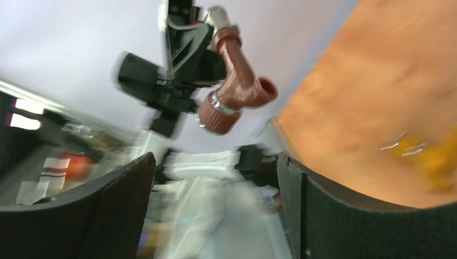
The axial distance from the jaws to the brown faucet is 5.8 cm.
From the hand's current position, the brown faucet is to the right.
